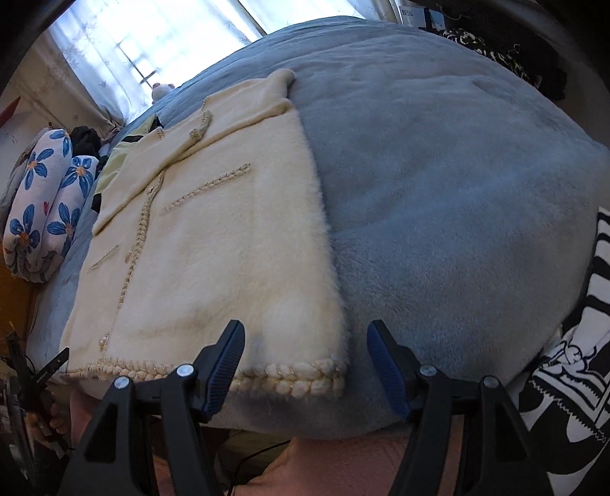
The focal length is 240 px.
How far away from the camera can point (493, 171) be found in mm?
137

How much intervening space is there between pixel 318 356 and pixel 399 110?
0.271 m

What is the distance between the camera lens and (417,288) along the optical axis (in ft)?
0.390

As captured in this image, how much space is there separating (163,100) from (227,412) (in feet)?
4.389

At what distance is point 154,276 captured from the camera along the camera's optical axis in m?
0.200

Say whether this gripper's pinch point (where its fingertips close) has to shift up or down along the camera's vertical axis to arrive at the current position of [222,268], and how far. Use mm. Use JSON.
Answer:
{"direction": "up", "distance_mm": 33}

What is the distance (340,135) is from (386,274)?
0.173 m

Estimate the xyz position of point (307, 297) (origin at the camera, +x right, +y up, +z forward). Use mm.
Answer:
(1, -19, 128)

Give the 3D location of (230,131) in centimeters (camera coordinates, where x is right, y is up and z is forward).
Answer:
(-11.8, 20.5, 30.8)

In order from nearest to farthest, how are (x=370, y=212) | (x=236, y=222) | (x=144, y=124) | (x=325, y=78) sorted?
(x=370, y=212) < (x=236, y=222) < (x=325, y=78) < (x=144, y=124)

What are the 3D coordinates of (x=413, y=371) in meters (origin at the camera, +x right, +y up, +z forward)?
(0.038, -0.038, 0.069)

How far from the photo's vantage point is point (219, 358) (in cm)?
8.1

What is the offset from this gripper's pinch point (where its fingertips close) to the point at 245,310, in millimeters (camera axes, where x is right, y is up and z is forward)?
(-38, 7, 11)

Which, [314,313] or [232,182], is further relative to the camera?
[232,182]

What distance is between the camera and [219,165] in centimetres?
26.3

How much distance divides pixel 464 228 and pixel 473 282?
0.132ft

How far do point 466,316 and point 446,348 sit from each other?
2.1 cm

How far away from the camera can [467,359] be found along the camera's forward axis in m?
0.091

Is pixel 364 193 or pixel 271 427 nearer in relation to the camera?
pixel 271 427

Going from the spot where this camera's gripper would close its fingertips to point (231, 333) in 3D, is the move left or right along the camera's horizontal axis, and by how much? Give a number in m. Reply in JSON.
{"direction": "left", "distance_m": 0.035}

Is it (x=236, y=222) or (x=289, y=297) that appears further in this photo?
(x=236, y=222)

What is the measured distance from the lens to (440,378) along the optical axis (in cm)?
6.3

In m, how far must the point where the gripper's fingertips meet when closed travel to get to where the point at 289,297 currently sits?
0.020

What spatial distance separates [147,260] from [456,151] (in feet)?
1.112

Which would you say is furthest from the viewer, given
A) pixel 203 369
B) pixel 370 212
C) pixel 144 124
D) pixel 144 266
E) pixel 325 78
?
pixel 144 124

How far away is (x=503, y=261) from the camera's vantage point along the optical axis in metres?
0.105

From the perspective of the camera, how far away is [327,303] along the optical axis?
123mm
